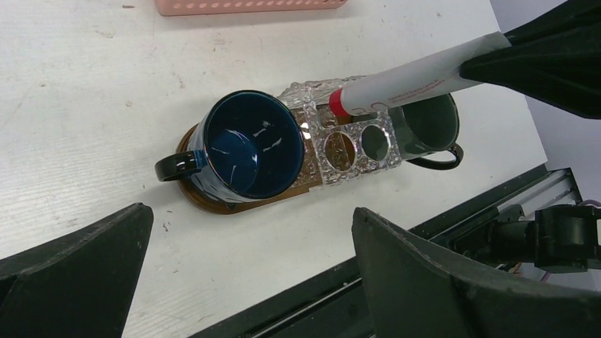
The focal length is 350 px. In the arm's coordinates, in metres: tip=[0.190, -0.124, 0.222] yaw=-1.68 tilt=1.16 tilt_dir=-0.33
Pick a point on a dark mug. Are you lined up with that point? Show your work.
Dark mug: at (426, 125)
Going straight down, the gripper lands at: (161, 233)
Error right in the picture ≈ 0.261 m
Error up in the picture ≈ 0.121 m
Picture right, in the arm's axes = (cos(yaw), sin(yaw)) = (cos(-1.68), sin(-1.68)) = (-0.109, -0.994)
Picture up, in the arm's axes = (-sin(yaw), cos(yaw)) = (0.994, -0.109)
Move = error right × picture right + error up × picture up = 0.261 × (-0.109, -0.994) + 0.121 × (0.994, -0.109) = (0.092, -0.273) m
New position = tip + move = (0.190, -0.124) + (0.092, -0.273) = (0.282, -0.397) m
Distance to move = √(0.092² + (-0.273)²) = 0.288 m
Lined up (within 0.02 m)? 0.288 ≥ 0.02, so no
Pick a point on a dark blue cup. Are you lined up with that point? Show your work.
Dark blue cup: at (242, 161)
Going straight down, the gripper lands at: (161, 233)
Error right in the picture ≈ 0.070 m
Error up in the picture ≈ 0.074 m
Picture right, in the arm's axes = (cos(yaw), sin(yaw)) = (cos(-1.68), sin(-1.68)) = (-0.109, -0.994)
Picture up, in the arm's axes = (-sin(yaw), cos(yaw)) = (0.994, -0.109)
Move = error right × picture right + error up × picture up = 0.070 × (-0.109, -0.994) + 0.074 × (0.994, -0.109) = (0.066, -0.078) m
New position = tip + move = (0.190, -0.124) + (0.066, -0.078) = (0.256, -0.202) m
Distance to move = √(0.066² + (-0.078)²) = 0.102 m
Lined up (within 0.02 m)? 0.102 ≥ 0.02, so no
